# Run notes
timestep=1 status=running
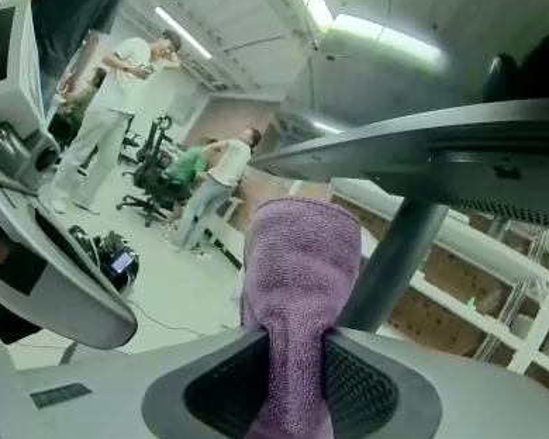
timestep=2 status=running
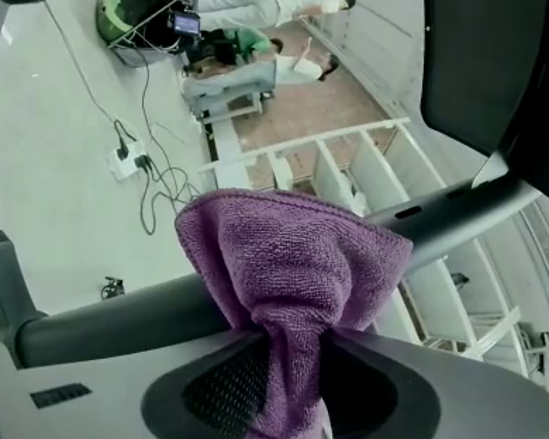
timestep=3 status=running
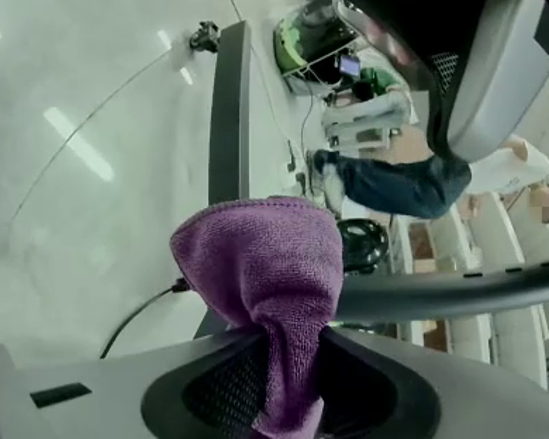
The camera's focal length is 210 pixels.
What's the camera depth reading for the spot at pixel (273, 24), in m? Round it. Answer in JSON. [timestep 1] {"value_m": 2.2}
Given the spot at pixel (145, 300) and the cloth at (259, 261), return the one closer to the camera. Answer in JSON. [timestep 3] {"value": "cloth at (259, 261)"}
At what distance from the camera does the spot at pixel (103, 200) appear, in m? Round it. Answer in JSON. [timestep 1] {"value_m": 2.1}
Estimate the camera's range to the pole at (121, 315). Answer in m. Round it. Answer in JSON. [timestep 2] {"value_m": 0.1}
